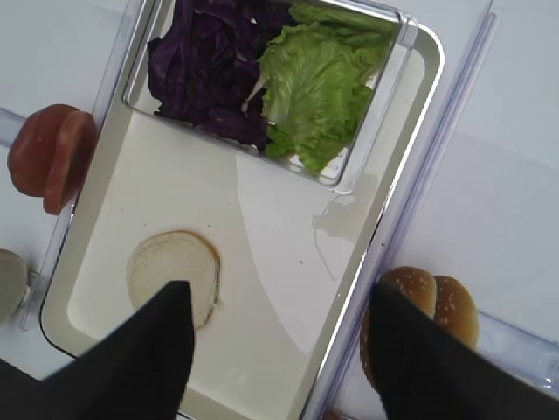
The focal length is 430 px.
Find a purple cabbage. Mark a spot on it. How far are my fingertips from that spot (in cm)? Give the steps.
Where the fingertips would meet: at (281, 314), depth ~ 11.9 cm
Purple cabbage: at (203, 69), depth ~ 35.0 cm
Ahead = object depth - fingertip depth = 35.0 - 11.9 = 23.1 cm
Right of the fingertips ~ -6.4 cm
Down from the fingertips ~ -13.7 cm
Total distance = sqrt(ahead**2 + right**2 + down**2) = sqrt(23.1**2 + (-6.4)**2 + (-13.7)**2) = 27.6 cm
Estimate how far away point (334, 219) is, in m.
0.36
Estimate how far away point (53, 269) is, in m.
0.40
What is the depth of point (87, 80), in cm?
40.8
